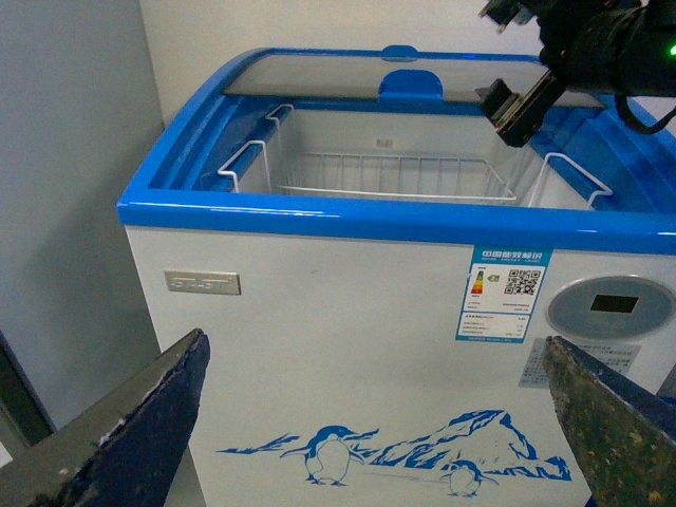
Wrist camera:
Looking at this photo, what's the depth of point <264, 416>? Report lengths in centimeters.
48.6cm
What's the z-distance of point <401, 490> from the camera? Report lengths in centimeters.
54.6cm
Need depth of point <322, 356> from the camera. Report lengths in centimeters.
42.7cm
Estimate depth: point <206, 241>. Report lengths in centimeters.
37.2cm
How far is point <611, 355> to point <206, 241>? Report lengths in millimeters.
390mm
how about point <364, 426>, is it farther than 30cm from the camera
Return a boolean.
True
